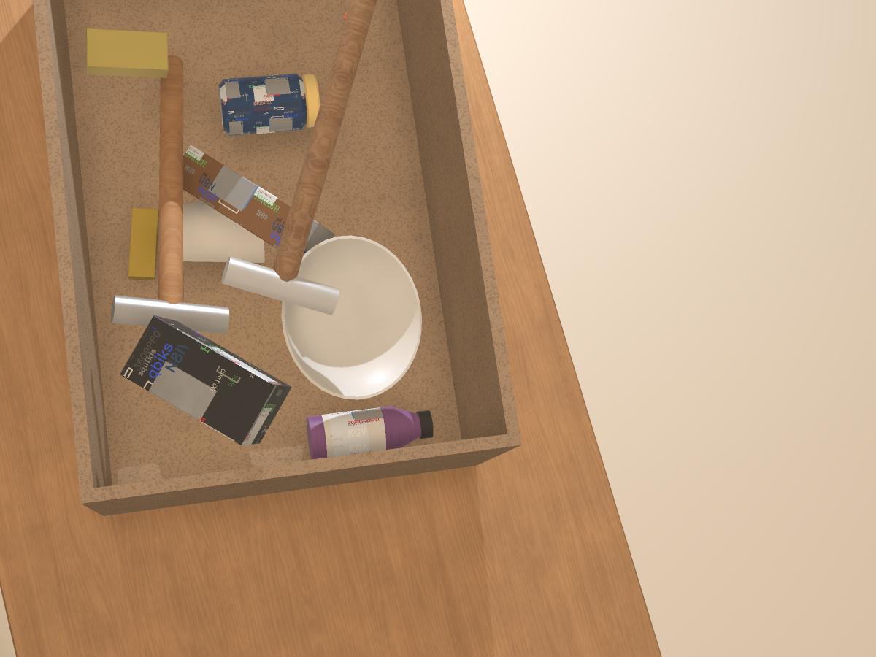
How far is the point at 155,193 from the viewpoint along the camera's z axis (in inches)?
54.52

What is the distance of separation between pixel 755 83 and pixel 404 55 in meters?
0.993

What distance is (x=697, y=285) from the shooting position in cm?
215.1

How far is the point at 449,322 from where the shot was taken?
1.383 m

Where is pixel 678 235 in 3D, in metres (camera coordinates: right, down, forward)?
(0.413, -0.160, 2.163)

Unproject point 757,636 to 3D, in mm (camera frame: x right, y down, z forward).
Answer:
(520, 501, 2049)

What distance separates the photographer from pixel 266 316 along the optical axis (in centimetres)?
137.9

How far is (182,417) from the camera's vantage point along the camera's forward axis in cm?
134.3

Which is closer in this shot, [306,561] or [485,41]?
[306,561]

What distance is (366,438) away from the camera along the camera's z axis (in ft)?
4.345

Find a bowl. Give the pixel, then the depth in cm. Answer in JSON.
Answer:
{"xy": [359, 322], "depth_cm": 131.1}

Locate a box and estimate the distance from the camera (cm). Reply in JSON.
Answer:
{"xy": [206, 381], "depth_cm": 113.5}

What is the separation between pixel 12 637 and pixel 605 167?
50.66 inches

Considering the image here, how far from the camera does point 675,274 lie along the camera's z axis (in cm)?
214.8

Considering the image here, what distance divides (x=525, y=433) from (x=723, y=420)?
31.65 inches

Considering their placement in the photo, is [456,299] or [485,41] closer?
[456,299]

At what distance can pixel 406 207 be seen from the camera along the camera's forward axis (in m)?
1.430

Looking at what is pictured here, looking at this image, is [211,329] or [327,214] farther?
[327,214]

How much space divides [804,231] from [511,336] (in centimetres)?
97.7
